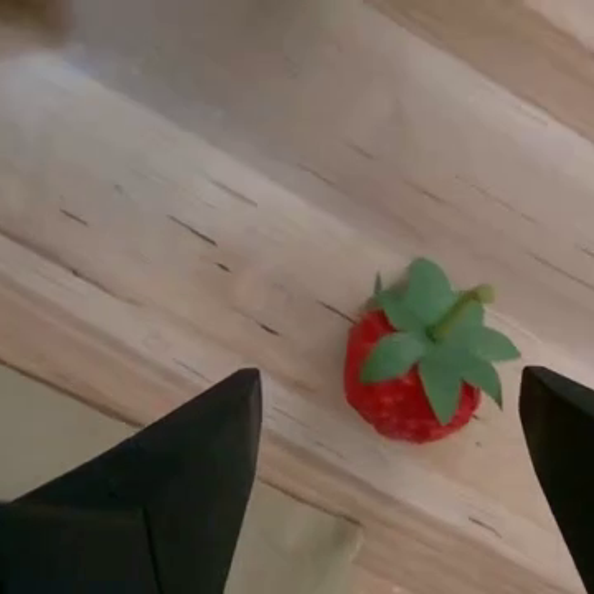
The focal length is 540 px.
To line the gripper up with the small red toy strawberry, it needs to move 0.008 m right.
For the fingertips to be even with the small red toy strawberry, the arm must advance 0.019 m.
